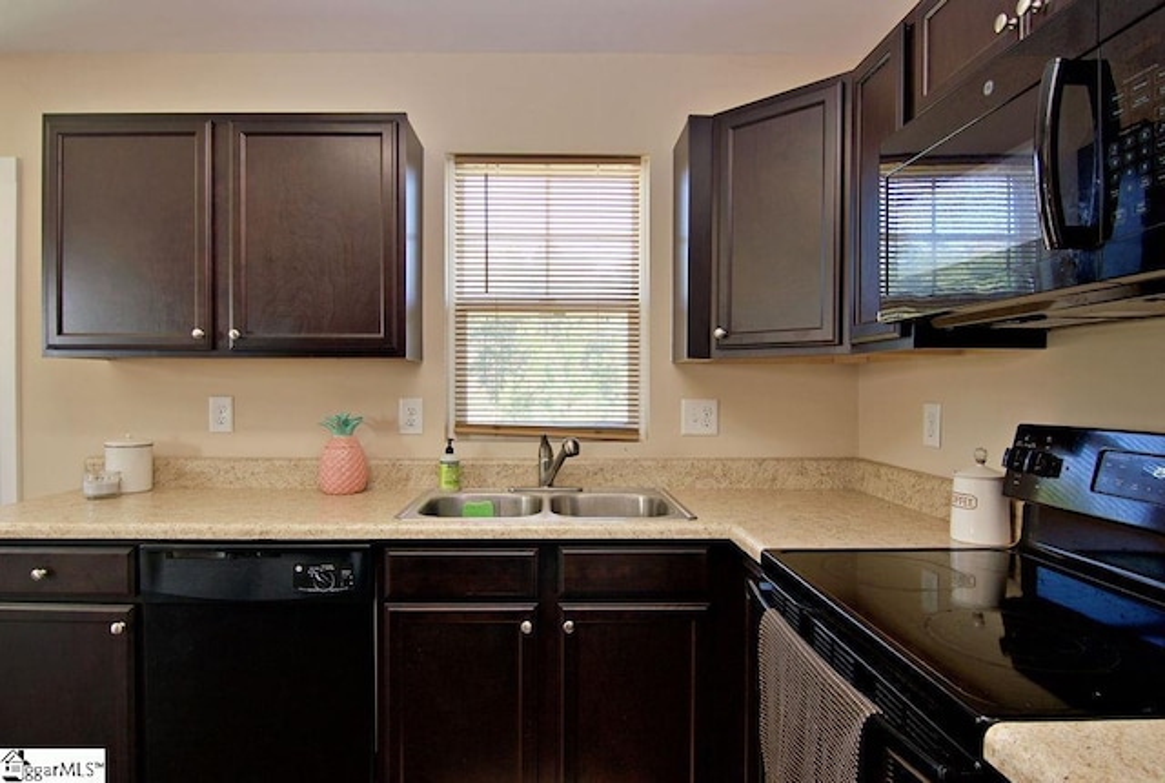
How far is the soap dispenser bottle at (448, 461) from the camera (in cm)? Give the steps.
Endpoints: (449, 437), (449, 491)
Actual size ~ 18.2 cm
Size in pixels = 491 - 437 = 54 px
Focal length ~ 620 px
Distance from the camera = focal length * actual size / size in pixels = 620 * 18.2 / 54 = 209.0 cm
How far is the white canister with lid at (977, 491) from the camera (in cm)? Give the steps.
Endpoints: (980, 447), (979, 546)
Actual size ~ 22.9 cm
Size in pixels = sqrt((980 - 979)**2 + (546 - 447)**2) = 99 px
Distance from the camera = focal length * actual size / size in pixels = 620 * 22.9 / 99 = 143.4 cm
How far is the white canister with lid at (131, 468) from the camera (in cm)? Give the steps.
Endpoints: (128, 436), (128, 494)
Actual size ~ 18.9 cm
Size in pixels = 494 - 436 = 58 px
Distance from the camera = focal length * actual size / size in pixels = 620 * 18.9 / 58 = 202.0 cm
